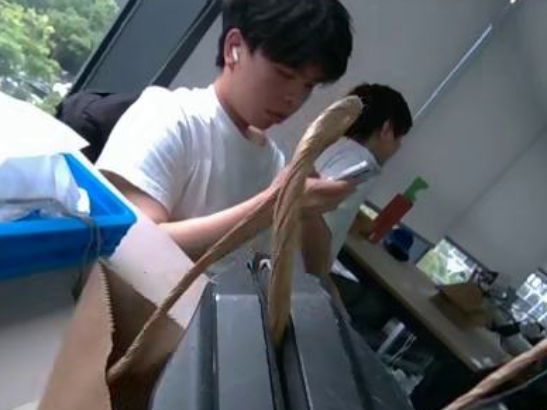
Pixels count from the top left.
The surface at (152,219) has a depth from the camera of 33.4 inches.
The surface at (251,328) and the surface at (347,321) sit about 0.5 inches from each other.
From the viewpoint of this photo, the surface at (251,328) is 2.7 inches away.
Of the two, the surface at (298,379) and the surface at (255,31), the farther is the surface at (255,31).
